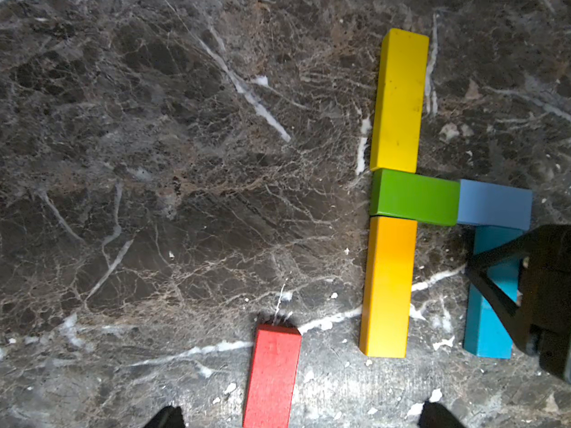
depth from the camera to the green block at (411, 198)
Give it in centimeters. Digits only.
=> 21.3
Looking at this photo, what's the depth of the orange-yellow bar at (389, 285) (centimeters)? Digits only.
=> 21.2
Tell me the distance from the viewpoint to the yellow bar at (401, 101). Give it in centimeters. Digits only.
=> 21.2
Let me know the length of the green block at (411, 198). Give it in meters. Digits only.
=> 0.065
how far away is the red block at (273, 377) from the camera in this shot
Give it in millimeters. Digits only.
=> 200
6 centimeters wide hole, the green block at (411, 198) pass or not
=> yes
